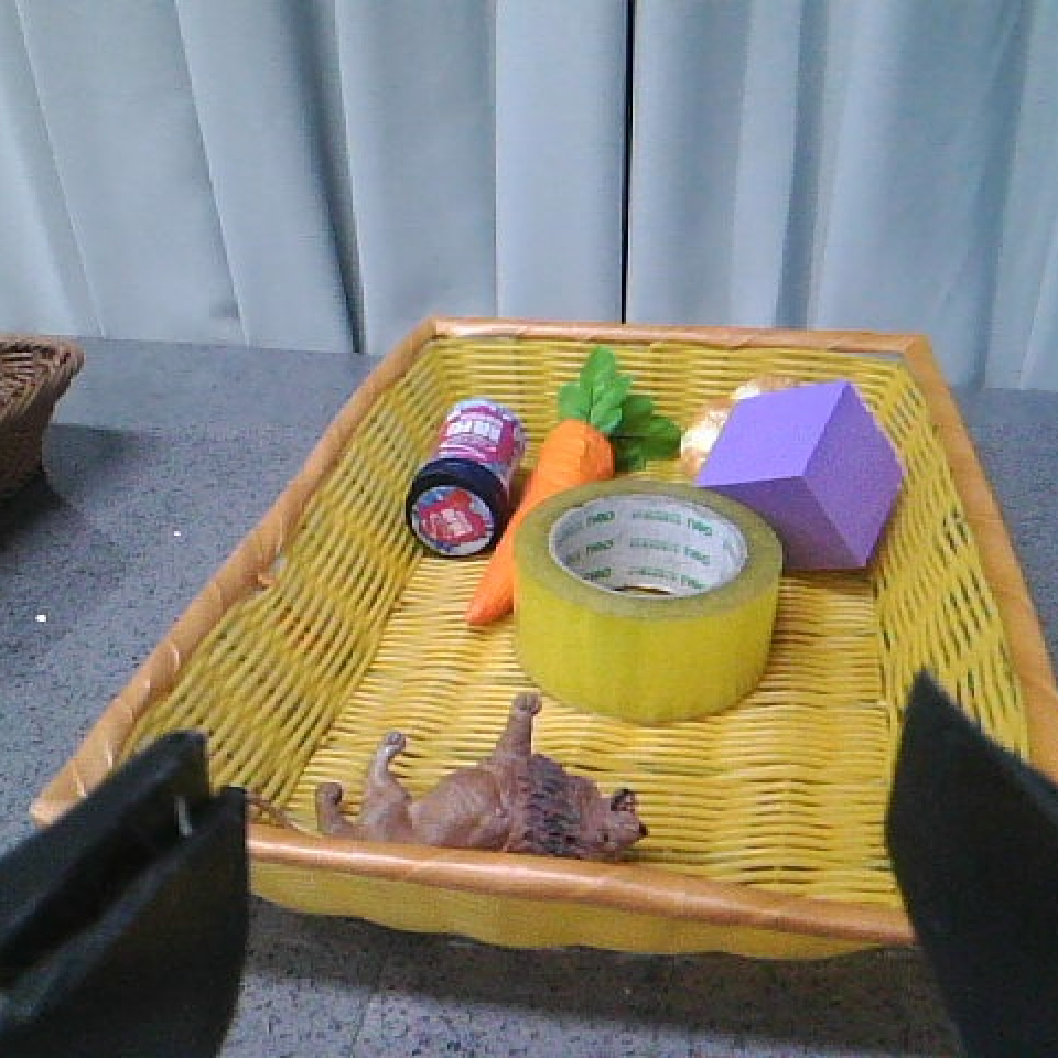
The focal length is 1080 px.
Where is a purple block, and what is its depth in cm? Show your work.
Position in the image: (801, 452)
Endpoints: (739, 401), (880, 532)
Span in the image = √((880 − 739)² + (532 − 401)²) = 192 px
Actual span ≈ 8.7 cm
Depth = focal length × actual span / span in the image = 1080 × 8.7 / 192 = 48.9 cm
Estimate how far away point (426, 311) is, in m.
0.768
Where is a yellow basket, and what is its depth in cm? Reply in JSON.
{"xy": [327, 640], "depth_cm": 44.9}
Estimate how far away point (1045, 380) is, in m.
0.710
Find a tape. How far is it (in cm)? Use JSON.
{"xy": [644, 578], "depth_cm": 49.8}
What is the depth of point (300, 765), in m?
0.401
